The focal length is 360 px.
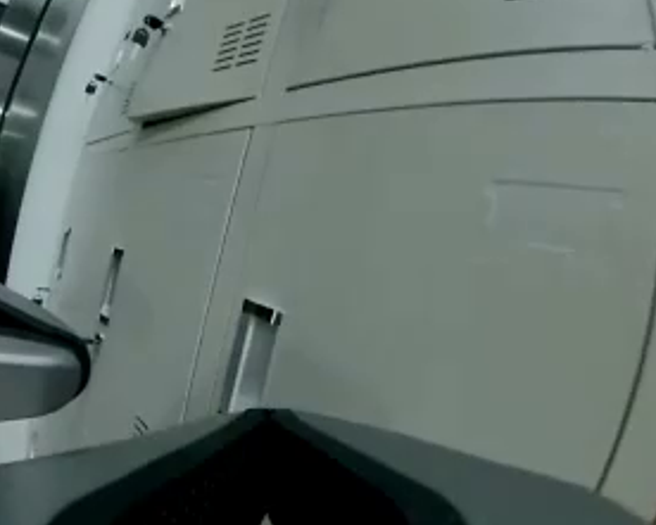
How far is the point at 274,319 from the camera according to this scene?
0.259m

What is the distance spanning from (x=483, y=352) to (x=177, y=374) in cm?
26.9

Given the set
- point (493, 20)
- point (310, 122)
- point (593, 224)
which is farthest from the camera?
point (310, 122)

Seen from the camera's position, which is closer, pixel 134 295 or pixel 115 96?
pixel 134 295

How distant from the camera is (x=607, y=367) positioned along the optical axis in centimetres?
14.2

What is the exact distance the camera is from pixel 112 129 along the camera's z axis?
1.745 feet

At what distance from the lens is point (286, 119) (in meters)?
0.283

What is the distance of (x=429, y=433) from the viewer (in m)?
0.184

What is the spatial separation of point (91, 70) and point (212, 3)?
458 mm

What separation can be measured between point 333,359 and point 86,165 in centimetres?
65.6

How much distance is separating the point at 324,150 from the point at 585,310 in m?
0.190

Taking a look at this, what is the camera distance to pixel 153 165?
414 mm

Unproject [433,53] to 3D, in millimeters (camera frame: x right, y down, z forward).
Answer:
(72, -135, 212)

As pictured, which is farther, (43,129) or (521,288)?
(43,129)

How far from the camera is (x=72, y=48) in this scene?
58.6 centimetres

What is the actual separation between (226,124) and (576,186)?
0.977 feet

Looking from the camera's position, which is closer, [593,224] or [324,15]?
[593,224]

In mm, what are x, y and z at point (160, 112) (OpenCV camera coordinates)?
(-207, -188, 395)

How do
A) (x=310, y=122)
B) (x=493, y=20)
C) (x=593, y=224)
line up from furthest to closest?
(x=310, y=122), (x=493, y=20), (x=593, y=224)

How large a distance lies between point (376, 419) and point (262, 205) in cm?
17.9

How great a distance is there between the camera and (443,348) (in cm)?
18.8

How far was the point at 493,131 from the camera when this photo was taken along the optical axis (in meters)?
0.186

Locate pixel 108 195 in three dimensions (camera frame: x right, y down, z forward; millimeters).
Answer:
(-344, -103, 493)
